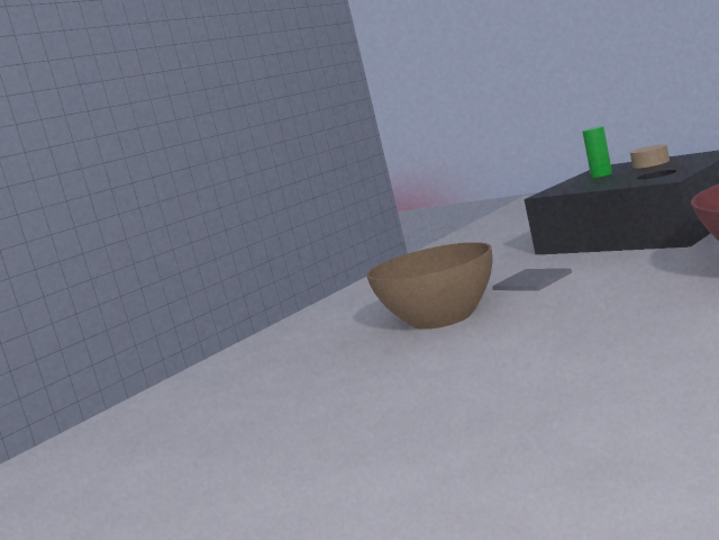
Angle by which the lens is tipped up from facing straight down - 79°
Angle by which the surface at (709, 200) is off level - 72°
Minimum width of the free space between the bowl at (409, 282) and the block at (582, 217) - 15.6 cm
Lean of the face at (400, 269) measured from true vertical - 13°
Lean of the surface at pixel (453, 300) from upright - 30°
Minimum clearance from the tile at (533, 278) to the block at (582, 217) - 7.3 cm
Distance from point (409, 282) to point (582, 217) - 27.3 cm
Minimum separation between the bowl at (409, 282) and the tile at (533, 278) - 4.1 cm
